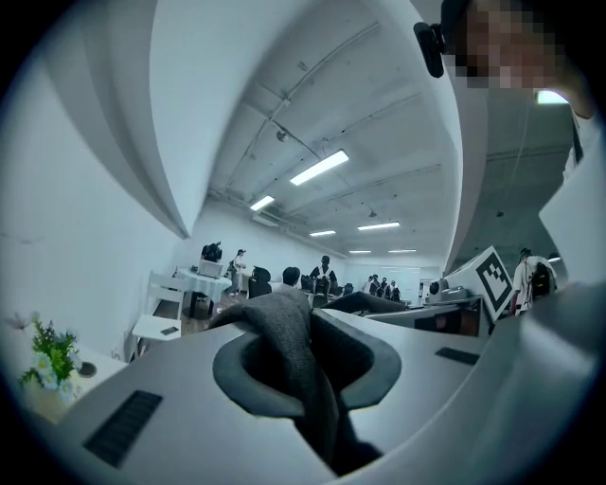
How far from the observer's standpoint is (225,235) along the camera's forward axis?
4973mm

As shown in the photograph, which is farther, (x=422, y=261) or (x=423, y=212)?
(x=422, y=261)

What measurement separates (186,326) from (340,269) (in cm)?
613.6

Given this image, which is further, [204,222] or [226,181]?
[204,222]

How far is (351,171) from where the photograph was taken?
2.865m

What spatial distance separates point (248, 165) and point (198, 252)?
3500 mm

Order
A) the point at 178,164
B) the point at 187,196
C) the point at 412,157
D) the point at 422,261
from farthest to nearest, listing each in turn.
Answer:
the point at 422,261, the point at 412,157, the point at 187,196, the point at 178,164

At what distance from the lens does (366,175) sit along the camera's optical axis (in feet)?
9.417

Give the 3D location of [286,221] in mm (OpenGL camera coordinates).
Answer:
(-655, 777, -5668)

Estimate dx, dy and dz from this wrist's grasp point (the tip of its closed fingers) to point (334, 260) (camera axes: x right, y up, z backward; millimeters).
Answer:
(1483, -904, -6441)

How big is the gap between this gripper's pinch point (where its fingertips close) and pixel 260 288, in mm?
1689

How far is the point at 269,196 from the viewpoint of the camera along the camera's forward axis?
353.7 cm

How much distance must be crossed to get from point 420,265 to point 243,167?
297.87 inches

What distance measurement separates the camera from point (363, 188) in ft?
10.811

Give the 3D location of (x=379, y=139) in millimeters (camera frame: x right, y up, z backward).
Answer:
(1261, 1668, -1912)

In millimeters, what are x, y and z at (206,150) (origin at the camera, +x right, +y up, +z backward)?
(-1084, 1025, -1282)

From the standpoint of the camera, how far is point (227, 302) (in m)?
3.683

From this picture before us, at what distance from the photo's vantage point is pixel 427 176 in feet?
7.642

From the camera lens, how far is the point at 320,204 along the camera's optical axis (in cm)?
459.0

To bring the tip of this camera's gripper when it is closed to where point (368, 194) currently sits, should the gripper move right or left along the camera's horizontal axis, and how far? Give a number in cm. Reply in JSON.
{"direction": "right", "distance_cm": 177.6}

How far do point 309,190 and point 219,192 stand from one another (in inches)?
116.65

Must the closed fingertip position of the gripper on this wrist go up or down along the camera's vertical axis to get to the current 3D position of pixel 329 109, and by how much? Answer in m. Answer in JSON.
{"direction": "up", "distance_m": 1.914}

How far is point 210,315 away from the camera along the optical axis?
96.54 inches

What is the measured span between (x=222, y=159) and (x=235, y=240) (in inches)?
122.96

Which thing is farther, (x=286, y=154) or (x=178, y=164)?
(x=286, y=154)

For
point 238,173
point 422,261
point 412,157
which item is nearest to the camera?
point 412,157

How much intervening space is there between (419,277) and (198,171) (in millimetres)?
7761
